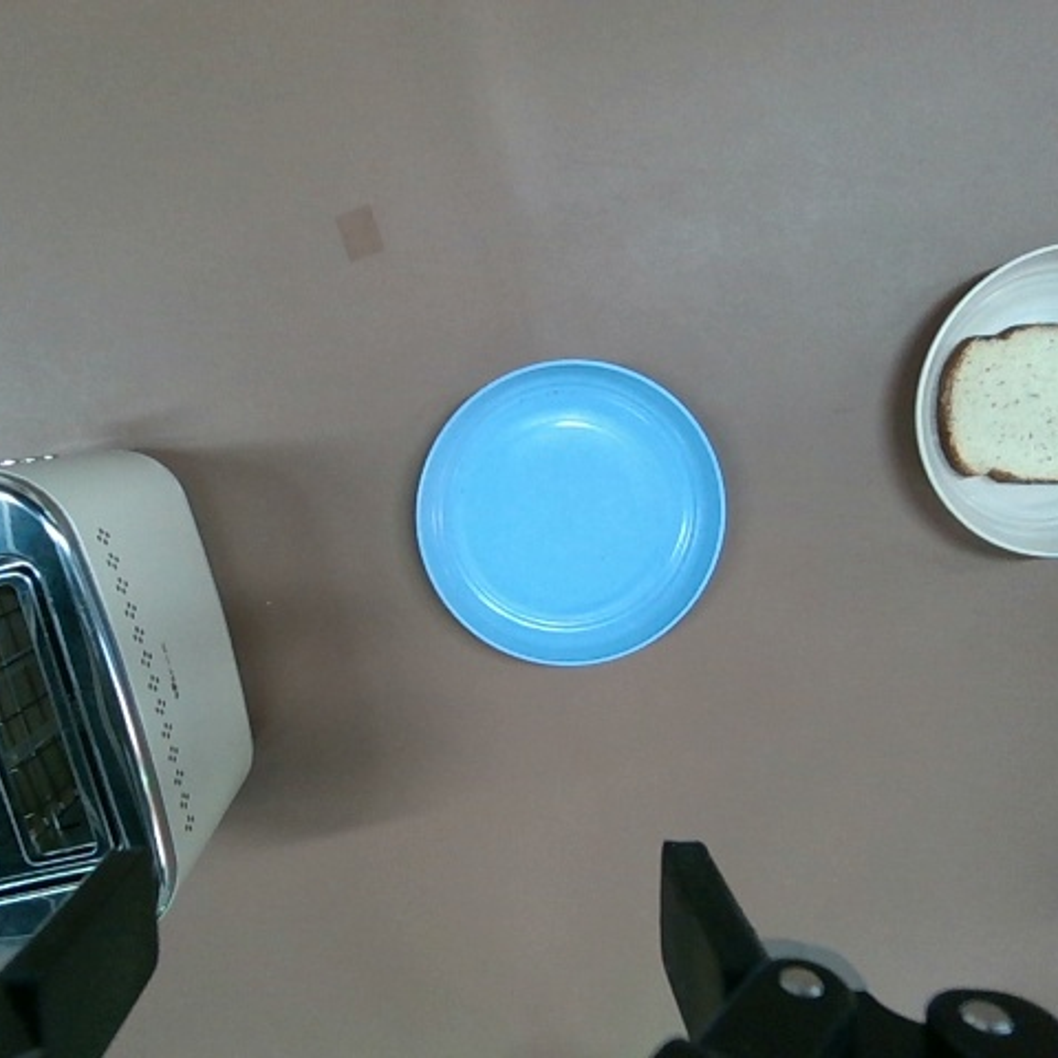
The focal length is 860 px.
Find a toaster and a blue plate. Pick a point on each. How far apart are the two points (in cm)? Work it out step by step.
Toaster: at (51, 583), depth ≈ 39.7 cm
Blue plate: at (571, 497), depth ≈ 56.3 cm
Offset in the image plane ≈ 26.7 cm
Depth offset = 56.3 - 39.7 = 16.6 cm
Distance = sqrt(offset in the image plane^2 + depth offset^2) = sqrt(26.7^2 + 16.6^2) = 31.4 cm
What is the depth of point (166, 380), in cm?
56.1
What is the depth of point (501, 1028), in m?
0.638
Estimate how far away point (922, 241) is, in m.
0.546
